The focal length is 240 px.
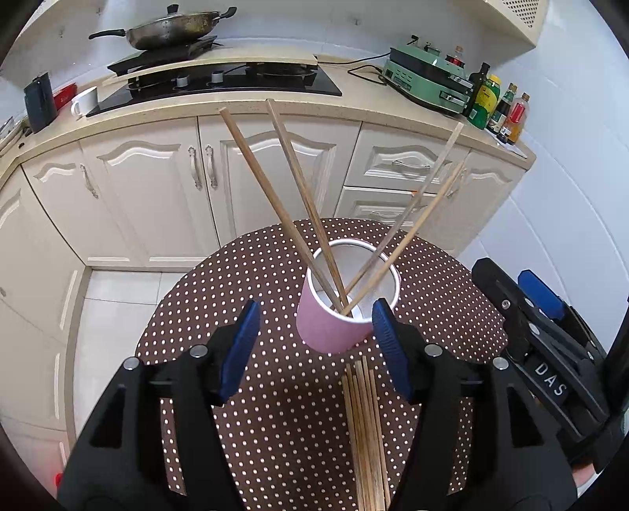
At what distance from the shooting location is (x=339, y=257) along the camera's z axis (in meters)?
0.23

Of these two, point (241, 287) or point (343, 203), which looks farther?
point (343, 203)

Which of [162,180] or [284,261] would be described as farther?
[162,180]

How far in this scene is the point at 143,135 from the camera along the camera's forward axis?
446mm

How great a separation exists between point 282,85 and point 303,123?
126 millimetres

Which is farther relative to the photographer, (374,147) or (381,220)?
(381,220)

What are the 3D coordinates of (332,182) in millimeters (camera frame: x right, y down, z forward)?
(48, -174, 689)

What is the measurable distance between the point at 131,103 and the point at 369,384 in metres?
0.77

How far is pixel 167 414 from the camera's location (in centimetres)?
17.2

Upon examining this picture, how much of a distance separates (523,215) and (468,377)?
1093 mm

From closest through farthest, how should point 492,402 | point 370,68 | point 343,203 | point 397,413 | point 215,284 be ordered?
point 492,402 → point 397,413 → point 215,284 → point 343,203 → point 370,68

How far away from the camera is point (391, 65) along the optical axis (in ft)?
2.25

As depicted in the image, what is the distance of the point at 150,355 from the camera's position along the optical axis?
20.6 centimetres

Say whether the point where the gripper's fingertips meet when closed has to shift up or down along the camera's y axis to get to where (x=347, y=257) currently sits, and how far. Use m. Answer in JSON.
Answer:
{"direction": "up", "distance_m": 0.022}

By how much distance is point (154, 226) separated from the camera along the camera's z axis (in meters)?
0.70

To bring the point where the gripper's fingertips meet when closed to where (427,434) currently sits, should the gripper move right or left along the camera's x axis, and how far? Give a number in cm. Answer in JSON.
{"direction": "right", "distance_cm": 2.8}

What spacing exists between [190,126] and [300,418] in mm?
597

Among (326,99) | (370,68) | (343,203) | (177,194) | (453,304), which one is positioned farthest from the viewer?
(370,68)

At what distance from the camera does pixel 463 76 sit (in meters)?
0.54

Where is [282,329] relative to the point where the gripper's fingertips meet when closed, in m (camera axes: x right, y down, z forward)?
(-0.037, 0.063, 0.130)

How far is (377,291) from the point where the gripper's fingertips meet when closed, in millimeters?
104

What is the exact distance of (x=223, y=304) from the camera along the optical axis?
267 millimetres

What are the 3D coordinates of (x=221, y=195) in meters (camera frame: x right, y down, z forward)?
(-0.274, -0.138, 0.659)

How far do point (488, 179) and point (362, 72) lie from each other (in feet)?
2.20

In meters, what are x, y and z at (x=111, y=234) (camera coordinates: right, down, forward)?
(-0.788, -0.032, 0.687)

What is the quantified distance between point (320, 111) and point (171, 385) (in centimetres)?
55.9

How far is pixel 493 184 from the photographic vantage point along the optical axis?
0.76 meters
